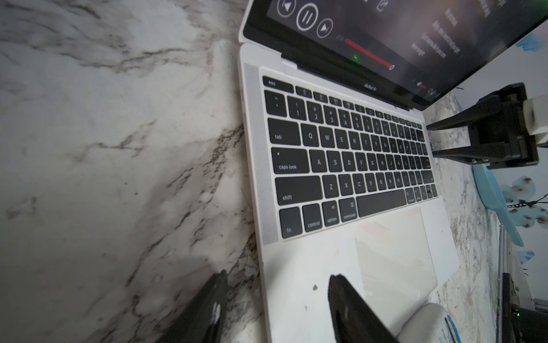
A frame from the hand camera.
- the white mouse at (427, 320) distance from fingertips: 166 millimeters
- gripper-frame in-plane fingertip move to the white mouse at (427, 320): 133 millimeters right and 95 millimeters down
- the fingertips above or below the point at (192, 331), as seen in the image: above
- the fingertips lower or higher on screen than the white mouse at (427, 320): higher
